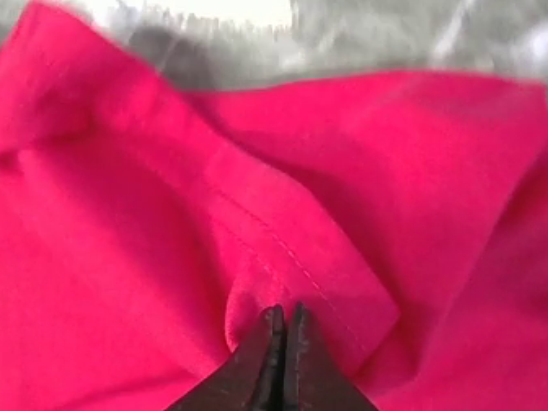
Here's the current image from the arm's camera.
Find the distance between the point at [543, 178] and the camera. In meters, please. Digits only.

0.191

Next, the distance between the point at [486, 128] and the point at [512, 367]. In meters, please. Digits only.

0.080

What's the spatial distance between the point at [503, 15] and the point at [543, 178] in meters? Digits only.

0.051

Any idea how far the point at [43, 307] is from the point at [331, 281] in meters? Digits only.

0.126

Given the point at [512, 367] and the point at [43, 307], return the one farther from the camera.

point at [43, 307]

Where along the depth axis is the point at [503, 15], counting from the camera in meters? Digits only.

0.193

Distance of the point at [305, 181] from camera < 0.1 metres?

No

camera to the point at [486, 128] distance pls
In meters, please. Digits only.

0.188

